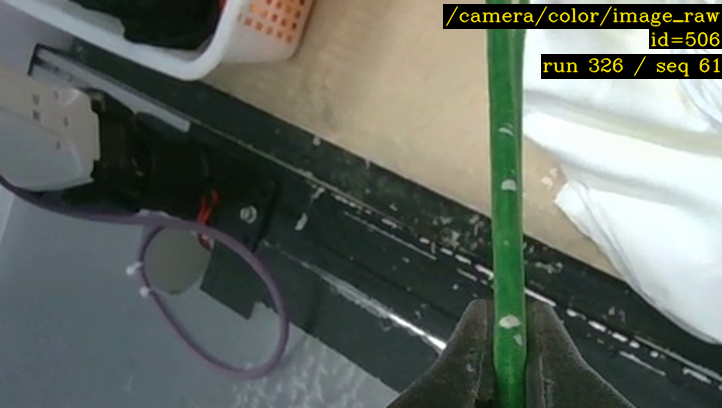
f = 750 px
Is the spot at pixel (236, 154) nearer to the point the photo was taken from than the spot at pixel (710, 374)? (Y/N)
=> N.
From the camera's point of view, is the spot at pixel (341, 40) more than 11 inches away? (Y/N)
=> Y.
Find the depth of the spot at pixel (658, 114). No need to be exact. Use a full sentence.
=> Looking through the camera, the spot at pixel (658, 114) is about 16 inches away.
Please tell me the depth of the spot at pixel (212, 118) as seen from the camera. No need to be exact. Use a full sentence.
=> The distance from the camera to the spot at pixel (212, 118) is 28 inches.
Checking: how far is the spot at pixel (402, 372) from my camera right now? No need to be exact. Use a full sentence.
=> The spot at pixel (402, 372) appears at a camera distance of 22 inches.
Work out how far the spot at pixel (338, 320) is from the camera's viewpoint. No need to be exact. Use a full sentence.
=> The picture puts the spot at pixel (338, 320) at a depth of 23 inches.
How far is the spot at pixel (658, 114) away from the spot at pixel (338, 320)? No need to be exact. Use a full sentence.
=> The segment joining the spot at pixel (658, 114) and the spot at pixel (338, 320) has a length of 12 inches.
